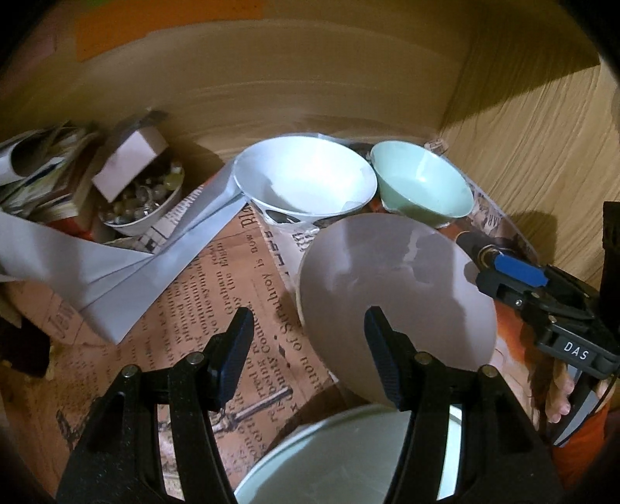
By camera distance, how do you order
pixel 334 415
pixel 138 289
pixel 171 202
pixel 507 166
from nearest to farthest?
pixel 334 415 → pixel 138 289 → pixel 171 202 → pixel 507 166

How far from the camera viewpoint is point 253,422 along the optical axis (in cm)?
13.1

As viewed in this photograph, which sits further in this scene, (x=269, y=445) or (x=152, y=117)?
(x=152, y=117)

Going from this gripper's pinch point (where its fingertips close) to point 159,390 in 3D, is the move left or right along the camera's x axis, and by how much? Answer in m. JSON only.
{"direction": "left", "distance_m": 0.052}

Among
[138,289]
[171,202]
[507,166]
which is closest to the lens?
[138,289]

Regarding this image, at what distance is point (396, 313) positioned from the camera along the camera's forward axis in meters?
0.182

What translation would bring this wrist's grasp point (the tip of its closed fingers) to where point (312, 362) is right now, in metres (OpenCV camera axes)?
(0.002, 0.049, 0.033)

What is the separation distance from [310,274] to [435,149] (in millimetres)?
352

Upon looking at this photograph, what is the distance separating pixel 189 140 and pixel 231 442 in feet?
0.997

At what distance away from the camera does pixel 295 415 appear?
0.139 meters

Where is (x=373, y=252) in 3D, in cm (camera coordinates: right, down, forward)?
(5.4, 0.2, 19.7)

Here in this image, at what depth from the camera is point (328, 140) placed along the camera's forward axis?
0.272 m

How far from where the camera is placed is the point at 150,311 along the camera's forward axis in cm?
16.9

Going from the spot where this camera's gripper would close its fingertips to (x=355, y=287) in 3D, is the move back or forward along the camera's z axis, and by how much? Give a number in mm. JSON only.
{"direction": "forward", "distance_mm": 56}

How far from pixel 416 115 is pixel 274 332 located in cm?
37.4

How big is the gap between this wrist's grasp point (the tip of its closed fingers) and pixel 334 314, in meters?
0.036

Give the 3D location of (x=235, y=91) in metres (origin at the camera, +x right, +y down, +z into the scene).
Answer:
(-0.083, -0.177, 0.214)

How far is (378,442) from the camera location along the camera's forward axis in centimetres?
10.8

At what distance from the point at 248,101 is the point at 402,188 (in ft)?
0.756

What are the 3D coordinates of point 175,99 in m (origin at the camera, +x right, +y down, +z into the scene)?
(-0.146, -0.164, 0.190)

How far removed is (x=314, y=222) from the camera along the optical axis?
20.1 cm

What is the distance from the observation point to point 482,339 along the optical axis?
0.134 meters

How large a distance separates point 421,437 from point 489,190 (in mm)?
376

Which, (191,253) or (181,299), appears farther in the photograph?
(191,253)

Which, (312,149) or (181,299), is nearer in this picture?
(181,299)

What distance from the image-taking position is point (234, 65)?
0.188 m
